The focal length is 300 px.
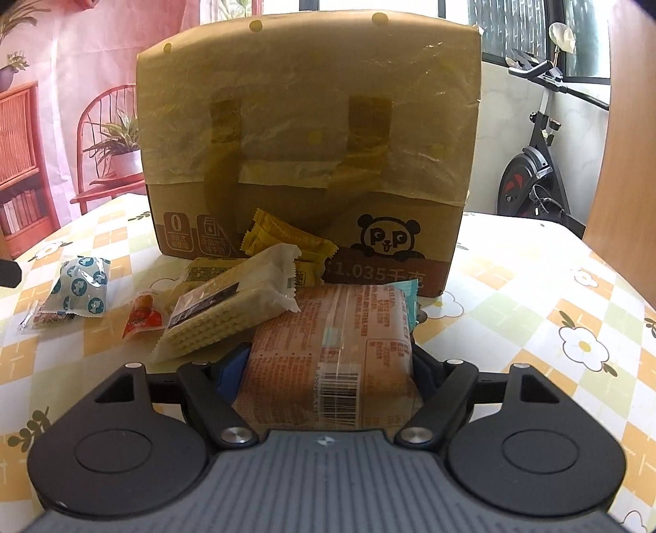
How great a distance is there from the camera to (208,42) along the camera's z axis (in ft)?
0.584

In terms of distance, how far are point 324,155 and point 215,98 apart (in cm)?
10.3

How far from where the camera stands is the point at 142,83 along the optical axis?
211 mm

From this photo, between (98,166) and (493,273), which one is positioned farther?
(98,166)

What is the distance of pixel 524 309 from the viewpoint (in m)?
0.232

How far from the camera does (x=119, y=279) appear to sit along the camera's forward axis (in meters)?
0.273

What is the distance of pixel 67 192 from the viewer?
72.2cm

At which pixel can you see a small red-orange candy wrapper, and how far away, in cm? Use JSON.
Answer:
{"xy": [144, 317], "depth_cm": 21.8}

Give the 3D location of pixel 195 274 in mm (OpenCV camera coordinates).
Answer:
(-106, 3, 234)

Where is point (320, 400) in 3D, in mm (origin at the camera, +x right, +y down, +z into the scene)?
(-2, 48, 107)

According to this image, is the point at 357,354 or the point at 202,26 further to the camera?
the point at 202,26

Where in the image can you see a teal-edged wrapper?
(408, 299)

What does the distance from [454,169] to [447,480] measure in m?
0.199

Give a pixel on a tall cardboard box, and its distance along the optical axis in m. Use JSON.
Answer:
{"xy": [312, 135], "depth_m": 0.205}

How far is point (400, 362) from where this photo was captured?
4.36 inches

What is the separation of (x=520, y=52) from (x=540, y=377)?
1.600 meters

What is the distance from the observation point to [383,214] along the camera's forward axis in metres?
0.224

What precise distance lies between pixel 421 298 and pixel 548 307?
13.2 cm

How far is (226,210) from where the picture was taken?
25.0 cm

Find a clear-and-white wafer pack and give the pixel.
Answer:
(233, 306)

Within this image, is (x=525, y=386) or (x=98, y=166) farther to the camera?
(x=98, y=166)
